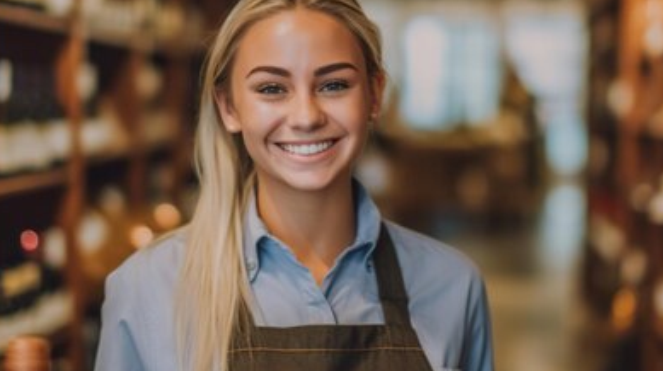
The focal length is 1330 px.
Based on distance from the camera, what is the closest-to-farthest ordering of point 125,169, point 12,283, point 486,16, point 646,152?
1. point 12,283
2. point 125,169
3. point 646,152
4. point 486,16

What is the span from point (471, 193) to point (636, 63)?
861cm

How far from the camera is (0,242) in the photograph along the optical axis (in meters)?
4.57

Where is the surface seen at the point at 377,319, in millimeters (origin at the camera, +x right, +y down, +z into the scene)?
(70, 204, 2031)

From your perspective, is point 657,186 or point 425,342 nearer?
point 425,342

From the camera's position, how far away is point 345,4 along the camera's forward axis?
79.8 inches

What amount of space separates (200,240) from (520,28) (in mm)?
19268

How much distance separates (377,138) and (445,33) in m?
6.28

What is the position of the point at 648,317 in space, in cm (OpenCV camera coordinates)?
(158, 66, 659)

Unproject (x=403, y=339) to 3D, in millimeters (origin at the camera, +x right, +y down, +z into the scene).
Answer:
(106, 229, 1972)

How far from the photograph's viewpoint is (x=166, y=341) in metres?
1.96

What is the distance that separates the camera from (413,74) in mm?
21045

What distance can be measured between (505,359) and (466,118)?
13.1 metres

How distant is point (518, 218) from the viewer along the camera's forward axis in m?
15.8

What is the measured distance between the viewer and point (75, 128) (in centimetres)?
469

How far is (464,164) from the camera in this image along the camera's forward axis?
51.9 feet

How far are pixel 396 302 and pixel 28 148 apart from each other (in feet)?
7.87

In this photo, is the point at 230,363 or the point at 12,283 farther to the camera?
the point at 12,283

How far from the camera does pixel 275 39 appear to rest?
1983 millimetres

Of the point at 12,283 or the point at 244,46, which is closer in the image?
the point at 244,46

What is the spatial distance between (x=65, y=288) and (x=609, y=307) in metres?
4.31

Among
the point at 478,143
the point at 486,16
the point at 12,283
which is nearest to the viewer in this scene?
the point at 12,283

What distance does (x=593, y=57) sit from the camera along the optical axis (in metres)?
9.86
